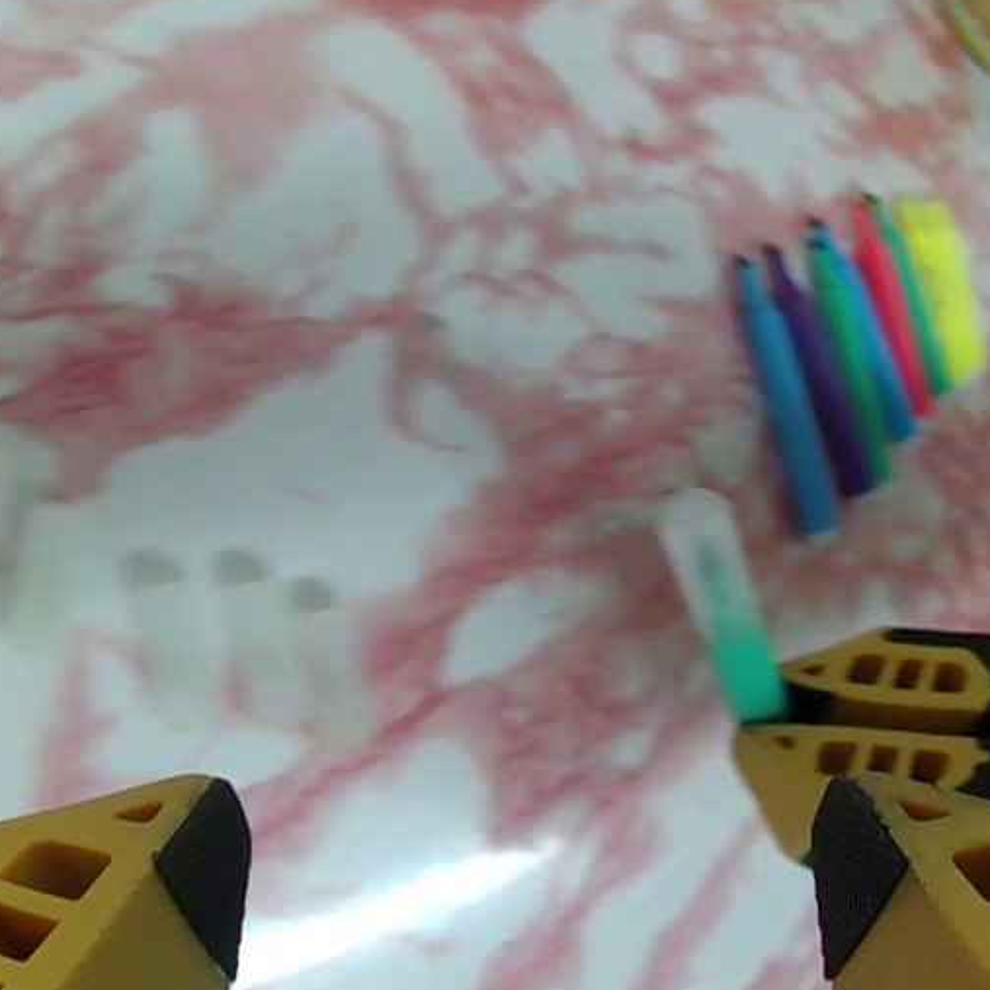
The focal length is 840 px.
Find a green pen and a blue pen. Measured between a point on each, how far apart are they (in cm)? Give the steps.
Green pen: at (838, 313), depth: about 36.2 cm
Blue pen: at (789, 412), depth: about 32.5 cm
Difference across the image: about 5.9 cm
Depth difference = 36.2 - 32.5 = 3.7 cm
Total distance = sqrt(difference across the image^2 + depth difference^2) = sqrt(5.9^2 + 3.7^2) = 7.0 cm
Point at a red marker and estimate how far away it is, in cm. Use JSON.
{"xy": [877, 268], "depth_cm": 39.8}
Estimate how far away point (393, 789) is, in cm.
20.7
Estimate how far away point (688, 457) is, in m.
0.297
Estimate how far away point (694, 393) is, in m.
0.306
